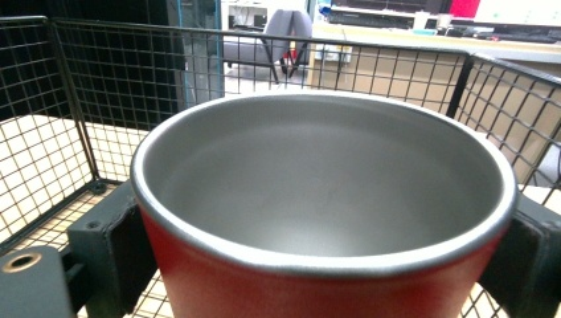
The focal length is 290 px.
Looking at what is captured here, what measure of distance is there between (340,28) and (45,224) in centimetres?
136.7

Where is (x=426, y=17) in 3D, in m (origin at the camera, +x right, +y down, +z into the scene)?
(0.778, -0.746, 1.513)

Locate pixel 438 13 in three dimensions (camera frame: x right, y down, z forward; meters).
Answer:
(0.876, -0.799, 1.575)

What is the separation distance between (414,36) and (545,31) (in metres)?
0.731

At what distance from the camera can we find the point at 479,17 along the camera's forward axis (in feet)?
4.980

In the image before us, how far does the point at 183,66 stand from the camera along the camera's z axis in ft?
4.433

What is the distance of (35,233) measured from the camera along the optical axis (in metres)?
0.246

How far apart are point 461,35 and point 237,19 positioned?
3.545m

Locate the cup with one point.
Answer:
[318,199]

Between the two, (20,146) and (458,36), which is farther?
(458,36)

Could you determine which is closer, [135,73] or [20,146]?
[20,146]

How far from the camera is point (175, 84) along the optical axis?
1349 millimetres

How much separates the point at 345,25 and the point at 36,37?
1365 mm

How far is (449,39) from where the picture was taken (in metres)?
1.321

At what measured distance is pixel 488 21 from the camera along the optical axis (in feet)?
4.963

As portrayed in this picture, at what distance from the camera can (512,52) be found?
4.145 feet

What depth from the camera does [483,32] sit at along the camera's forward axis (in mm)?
1436
